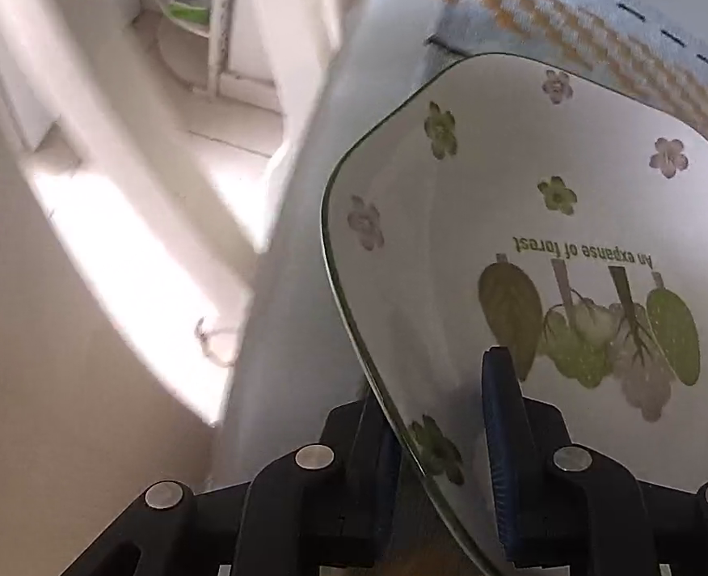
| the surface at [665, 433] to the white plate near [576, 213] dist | 8.4 cm |
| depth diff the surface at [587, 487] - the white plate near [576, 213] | -9.0 cm |
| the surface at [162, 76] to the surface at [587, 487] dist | 116.8 cm |
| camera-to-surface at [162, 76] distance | 100.6 cm |
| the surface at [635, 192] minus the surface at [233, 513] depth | 8.6 cm |
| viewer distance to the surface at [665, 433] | 13.9 cm |
